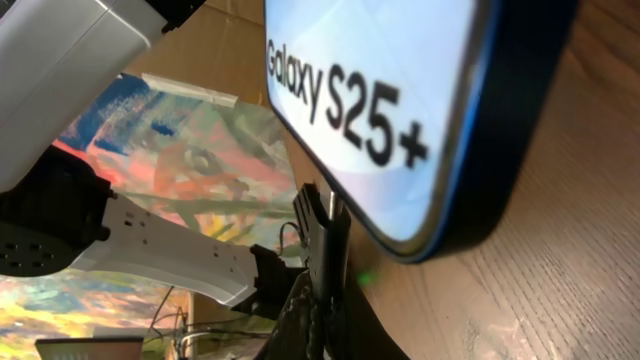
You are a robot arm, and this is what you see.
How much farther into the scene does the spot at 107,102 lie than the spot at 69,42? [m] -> 0.640 m
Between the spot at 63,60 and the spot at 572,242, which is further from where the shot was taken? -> the spot at 572,242
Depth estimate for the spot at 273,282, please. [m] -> 0.430 m
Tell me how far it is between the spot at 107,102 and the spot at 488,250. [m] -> 0.893 m
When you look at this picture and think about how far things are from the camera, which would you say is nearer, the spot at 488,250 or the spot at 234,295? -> the spot at 488,250
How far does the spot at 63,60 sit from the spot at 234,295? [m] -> 0.310 m
